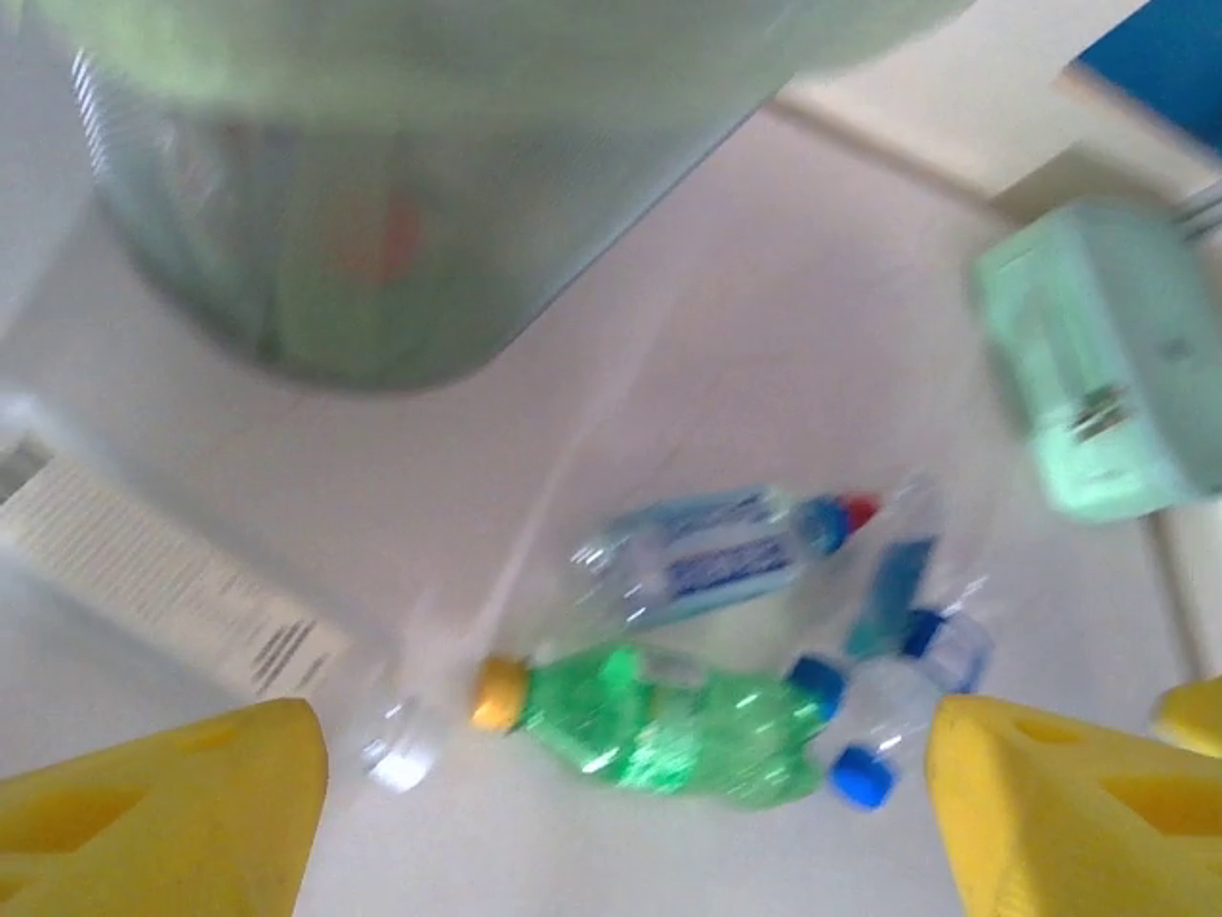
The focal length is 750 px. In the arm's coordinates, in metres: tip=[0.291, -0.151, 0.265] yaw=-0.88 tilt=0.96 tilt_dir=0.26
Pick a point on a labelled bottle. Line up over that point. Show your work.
Labelled bottle: at (83, 530)
Where the gripper would land: (304, 759)
Offset right in the image ≈ -0.085 m
Offset up in the image ≈ 0.067 m
Image right, in the arm's axes = (cos(yaw), sin(yaw)) = (cos(-0.88), sin(-0.88)) = (0.637, -0.771)
Image up, in the arm's axes = (-sin(yaw), cos(yaw)) = (0.771, 0.637)
Move = offset right * image right + offset up * image up = -0.085 * (0.637, -0.771) + 0.067 * (0.771, 0.637) = (-0.002, 0.108) m
Goal = tip + move = (0.291, -0.151) + (-0.002, 0.108) = (0.289, -0.043) m
Length of the move = sqrt((-0.002)^2 + 0.108^2) = 0.108 m
Lined up before the move (within 0.02 m)? 0.108 >= 0.02, so no
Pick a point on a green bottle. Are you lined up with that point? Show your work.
Green bottle: at (652, 721)
Where the gripper would land: (304, 759)
Offset right in the image ≈ 0.126 m
Offset up in the image ≈ 0.015 m
Image right, in the arm's axes = (cos(yaw), sin(yaw)) = (cos(-0.88), sin(-0.88)) = (0.637, -0.771)
Image up, in the arm's axes = (-sin(yaw), cos(yaw)) = (0.771, 0.637)
Move = offset right * image right + offset up * image up = 0.126 * (0.637, -0.771) + 0.015 * (0.771, 0.637) = (0.092, -0.088) m
Goal = tip + move = (0.291, -0.151) + (0.092, -0.088) = (0.383, -0.239) m
Length of the move = sqrt(0.092^2 + (-0.088)^2) = 0.127 m
Lined up (within 0.02 m)? 0.127 >= 0.02, so no
